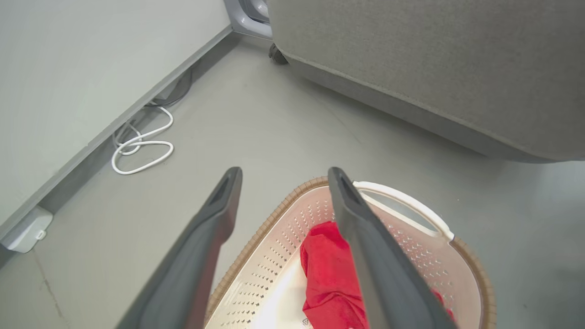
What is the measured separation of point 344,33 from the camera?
344 millimetres

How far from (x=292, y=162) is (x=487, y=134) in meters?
0.33

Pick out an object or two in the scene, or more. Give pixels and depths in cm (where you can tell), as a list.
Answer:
- white cable (142,146)
- wall panel (92,68): 41.7 cm
- garment (329,274): 28.6 cm

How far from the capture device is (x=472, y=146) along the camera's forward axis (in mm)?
368

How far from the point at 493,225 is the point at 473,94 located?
0.755ft

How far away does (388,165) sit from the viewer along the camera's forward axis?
0.45m

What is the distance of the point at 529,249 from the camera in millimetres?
333

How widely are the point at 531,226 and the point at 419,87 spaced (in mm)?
300

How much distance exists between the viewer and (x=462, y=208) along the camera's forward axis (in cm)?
38.1

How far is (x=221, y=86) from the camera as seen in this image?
623 millimetres

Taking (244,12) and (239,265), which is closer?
(239,265)

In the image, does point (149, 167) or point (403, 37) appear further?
point (149, 167)

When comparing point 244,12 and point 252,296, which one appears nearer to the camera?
point 252,296

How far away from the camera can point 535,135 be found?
27.3cm

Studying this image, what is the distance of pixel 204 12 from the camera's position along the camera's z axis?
1.814ft

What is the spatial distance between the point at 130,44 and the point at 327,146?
0.47 m

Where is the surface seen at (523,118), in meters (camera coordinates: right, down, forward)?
(0.288, -0.049, 0.267)

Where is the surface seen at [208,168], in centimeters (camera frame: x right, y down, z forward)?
(-18.7, 2.5, 49.5)
